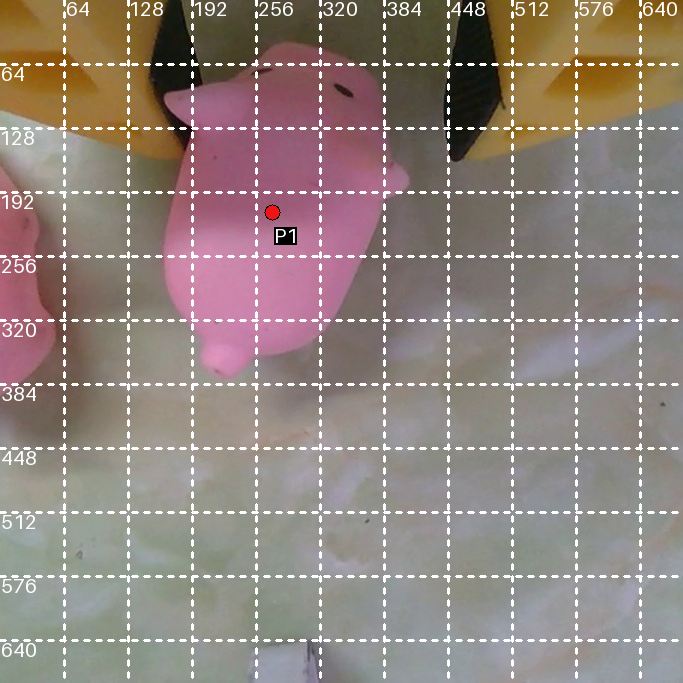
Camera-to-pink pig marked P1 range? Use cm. 7.4 cm.
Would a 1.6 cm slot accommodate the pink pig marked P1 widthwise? No.
